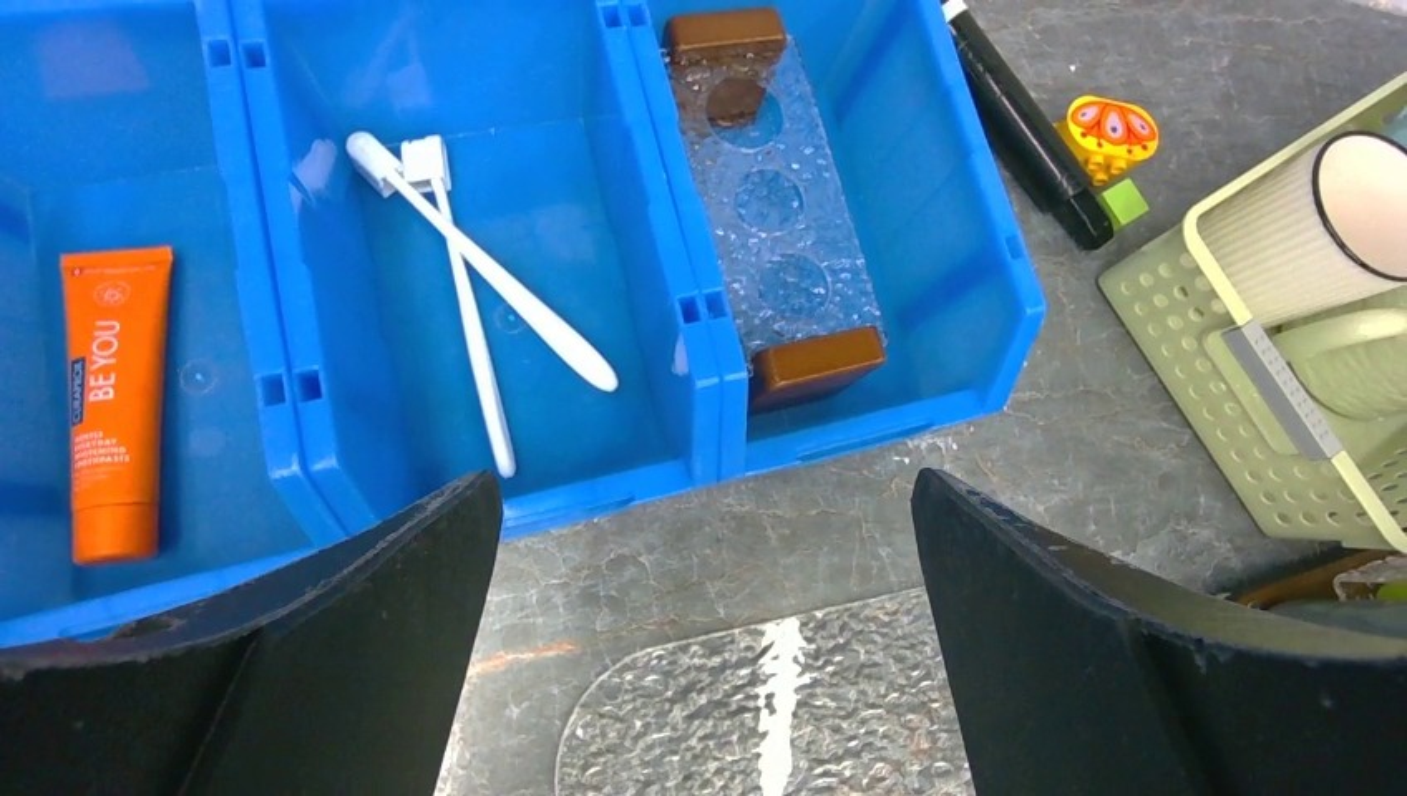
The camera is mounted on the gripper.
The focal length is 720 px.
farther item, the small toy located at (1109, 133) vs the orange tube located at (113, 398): the small toy
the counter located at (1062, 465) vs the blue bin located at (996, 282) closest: the blue bin
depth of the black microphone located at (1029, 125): 431 mm
